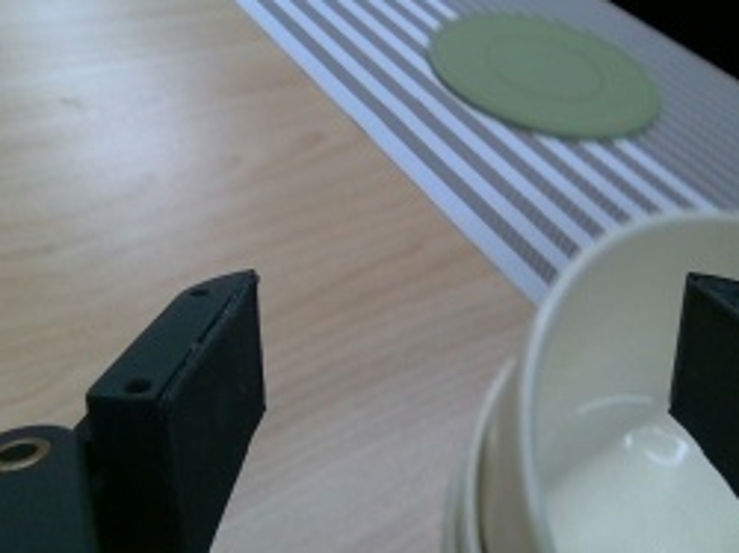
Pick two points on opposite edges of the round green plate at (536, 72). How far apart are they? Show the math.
Real size ≈ 15.7 cm
Edges: (432, 38), (654, 112)
Size in the image = √((654 − 432)² + (112 − 38)²) = 234 px
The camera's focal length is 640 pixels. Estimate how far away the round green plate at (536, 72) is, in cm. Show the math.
Distance from the camera = focal length × real size / size in the image = 640 × 15.7 / 234 = 42.9 cm
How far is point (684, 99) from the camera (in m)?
0.453
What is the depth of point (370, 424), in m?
0.234
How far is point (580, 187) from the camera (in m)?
0.357
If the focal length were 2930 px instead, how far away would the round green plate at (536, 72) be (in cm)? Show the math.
Distance from the camera = focal length × real size / size in the image = 2930 × 15.7 / 234 = 196.6 cm
